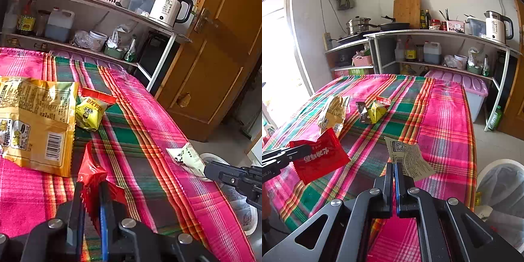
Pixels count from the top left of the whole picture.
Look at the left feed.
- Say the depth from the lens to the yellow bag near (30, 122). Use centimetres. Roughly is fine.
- Depth: 17 cm.
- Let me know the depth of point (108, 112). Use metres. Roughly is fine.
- Estimated at 0.31 m.
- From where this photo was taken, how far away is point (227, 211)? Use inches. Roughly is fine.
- Depth: 10 in.
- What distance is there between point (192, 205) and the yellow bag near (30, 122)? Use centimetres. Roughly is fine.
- Somewhere around 22 cm.
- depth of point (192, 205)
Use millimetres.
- Looks like 221 mm.
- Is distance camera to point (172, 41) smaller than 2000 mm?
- yes
